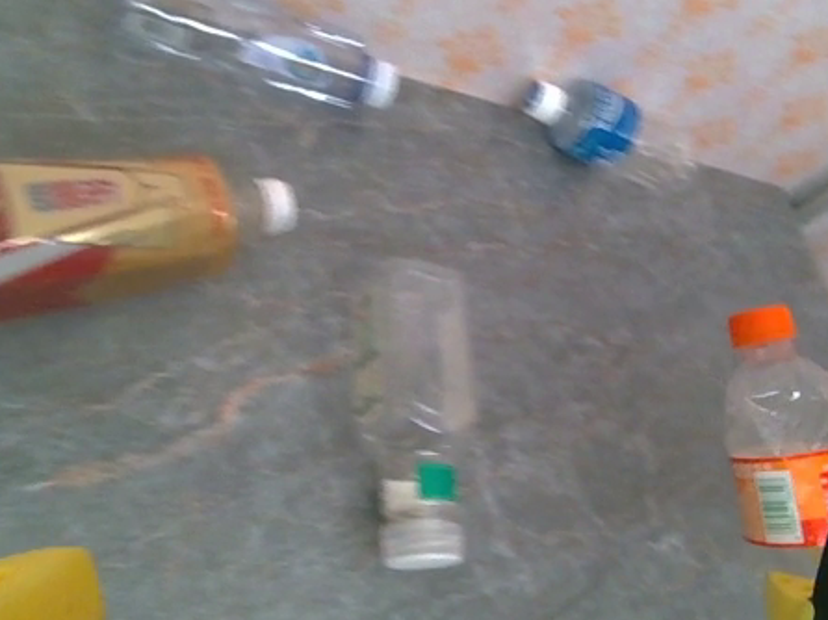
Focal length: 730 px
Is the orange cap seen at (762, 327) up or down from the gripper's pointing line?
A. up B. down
B.
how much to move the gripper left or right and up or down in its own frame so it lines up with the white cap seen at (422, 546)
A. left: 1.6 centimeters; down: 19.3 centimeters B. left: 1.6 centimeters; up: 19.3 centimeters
A.
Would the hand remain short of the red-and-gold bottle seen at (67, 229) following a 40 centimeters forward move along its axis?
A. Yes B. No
B.
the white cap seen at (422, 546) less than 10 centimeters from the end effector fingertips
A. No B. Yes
A.
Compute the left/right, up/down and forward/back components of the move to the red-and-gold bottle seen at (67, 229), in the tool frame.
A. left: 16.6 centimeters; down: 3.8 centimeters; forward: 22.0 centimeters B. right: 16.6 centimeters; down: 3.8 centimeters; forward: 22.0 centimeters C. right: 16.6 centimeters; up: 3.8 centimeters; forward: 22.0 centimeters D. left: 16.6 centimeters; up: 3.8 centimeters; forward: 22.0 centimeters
A.
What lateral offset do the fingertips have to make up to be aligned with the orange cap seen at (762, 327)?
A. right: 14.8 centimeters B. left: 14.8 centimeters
A.
